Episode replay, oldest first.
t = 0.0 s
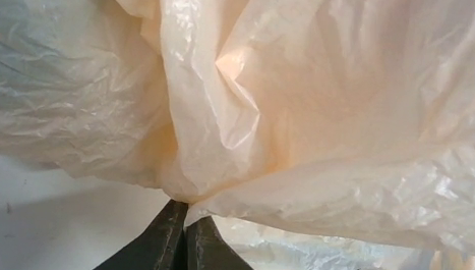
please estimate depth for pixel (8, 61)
I'd say 10.3 centimetres.
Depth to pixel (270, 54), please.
Depth: 12.6 centimetres.
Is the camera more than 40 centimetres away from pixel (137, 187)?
no
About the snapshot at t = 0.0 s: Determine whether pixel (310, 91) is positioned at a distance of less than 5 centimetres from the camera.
no
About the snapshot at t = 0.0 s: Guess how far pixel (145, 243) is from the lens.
9.9 centimetres from the camera.
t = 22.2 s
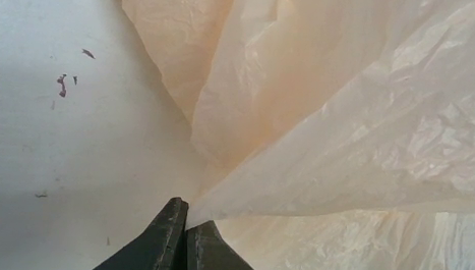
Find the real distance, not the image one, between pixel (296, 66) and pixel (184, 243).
Best guess: 8.7 centimetres.
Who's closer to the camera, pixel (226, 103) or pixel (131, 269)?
Pixel (131, 269), I think.
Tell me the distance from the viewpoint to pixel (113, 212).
Its depth is about 19.1 centimetres.
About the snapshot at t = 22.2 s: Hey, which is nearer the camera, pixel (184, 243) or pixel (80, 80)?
pixel (184, 243)
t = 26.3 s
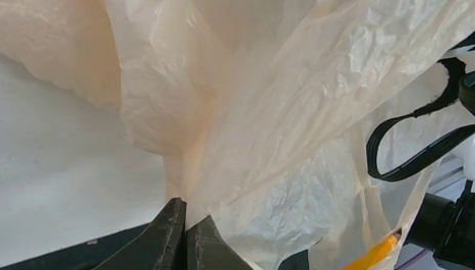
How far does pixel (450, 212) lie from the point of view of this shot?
Pixel (450, 212) sits about 48.5 centimetres away.
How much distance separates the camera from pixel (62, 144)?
That's 21.6 centimetres.
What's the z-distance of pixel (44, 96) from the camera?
The camera is 20.4 centimetres from pixel (44, 96).
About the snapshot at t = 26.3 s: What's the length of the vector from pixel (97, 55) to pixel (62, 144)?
roughly 4.8 centimetres
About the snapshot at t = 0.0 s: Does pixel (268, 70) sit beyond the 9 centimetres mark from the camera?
yes
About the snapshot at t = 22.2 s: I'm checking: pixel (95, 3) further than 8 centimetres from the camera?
yes
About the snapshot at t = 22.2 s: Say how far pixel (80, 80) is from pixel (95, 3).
About 3.0 centimetres.
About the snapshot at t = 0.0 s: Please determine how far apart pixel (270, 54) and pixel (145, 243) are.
It's about 6.2 centimetres.
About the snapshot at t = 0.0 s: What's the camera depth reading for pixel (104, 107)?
11.8 centimetres, roughly.
